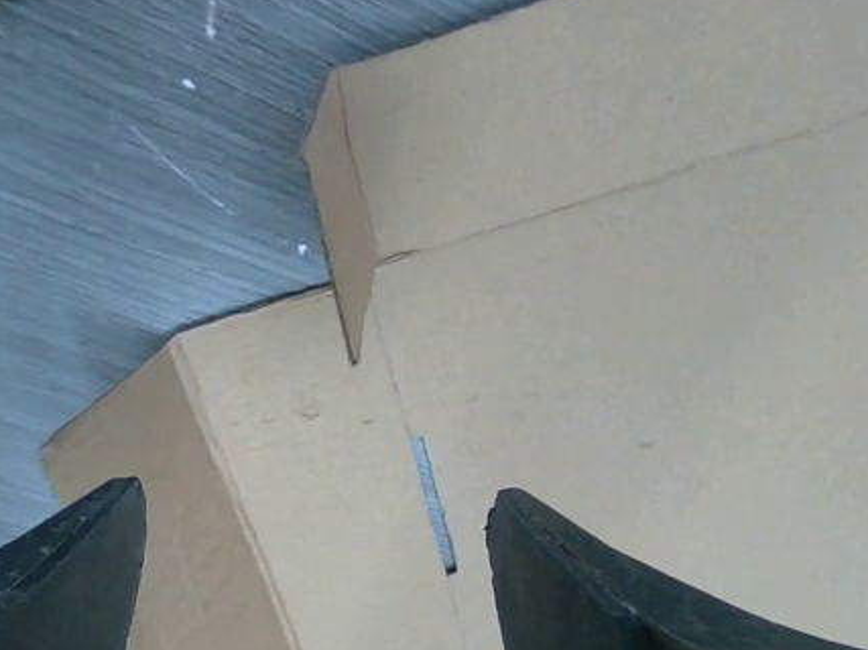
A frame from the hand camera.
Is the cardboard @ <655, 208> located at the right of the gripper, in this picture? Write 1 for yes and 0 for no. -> 1
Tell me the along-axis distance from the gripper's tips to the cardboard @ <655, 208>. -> 12.2 centimeters
